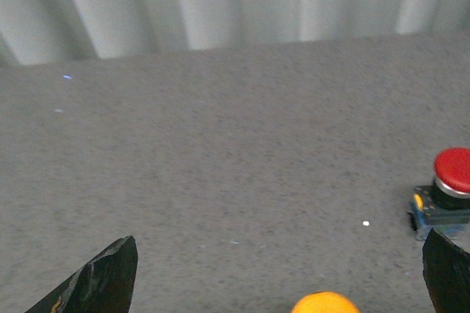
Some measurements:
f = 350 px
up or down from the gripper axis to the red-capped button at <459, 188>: Down
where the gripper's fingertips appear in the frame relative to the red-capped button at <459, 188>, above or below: Below
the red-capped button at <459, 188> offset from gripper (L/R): Right 14 cm
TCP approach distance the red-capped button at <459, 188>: 11 cm
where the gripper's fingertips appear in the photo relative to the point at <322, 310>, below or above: Above
